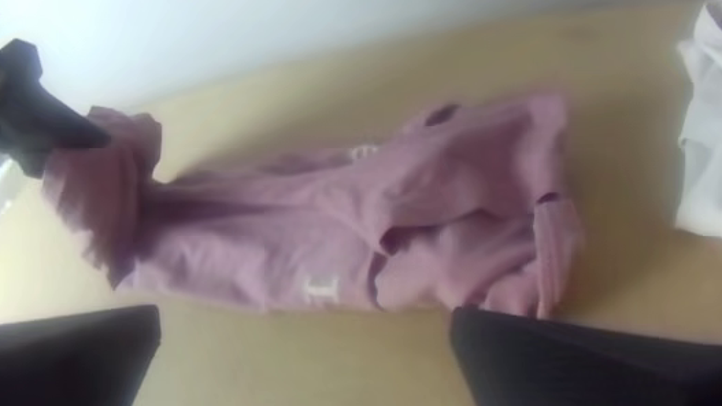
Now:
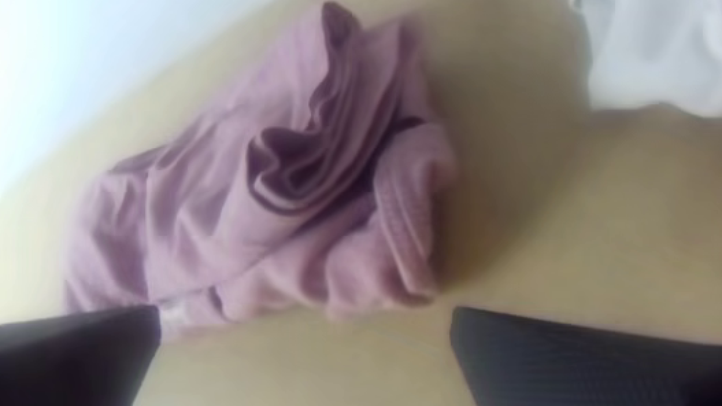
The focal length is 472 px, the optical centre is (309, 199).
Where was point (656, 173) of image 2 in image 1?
[703, 283]
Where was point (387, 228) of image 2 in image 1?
[539, 275]
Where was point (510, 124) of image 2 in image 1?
[614, 218]
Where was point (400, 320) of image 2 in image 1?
hidden
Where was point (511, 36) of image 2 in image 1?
[628, 148]
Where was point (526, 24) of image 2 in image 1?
[641, 141]
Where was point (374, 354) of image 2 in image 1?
hidden
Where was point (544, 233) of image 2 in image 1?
[622, 303]
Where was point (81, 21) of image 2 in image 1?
out of view
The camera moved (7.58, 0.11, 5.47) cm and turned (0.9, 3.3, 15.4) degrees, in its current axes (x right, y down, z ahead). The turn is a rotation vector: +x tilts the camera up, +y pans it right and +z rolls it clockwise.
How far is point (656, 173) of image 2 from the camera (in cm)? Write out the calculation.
In image 1: (703, 283)
Lens distortion: too large to triangulate
Estimated depth ≈ 14.0 cm
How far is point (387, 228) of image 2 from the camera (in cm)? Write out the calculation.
In image 1: (539, 275)
Lens distortion: too large to triangulate
Estimated depth ≈ 14.5 cm
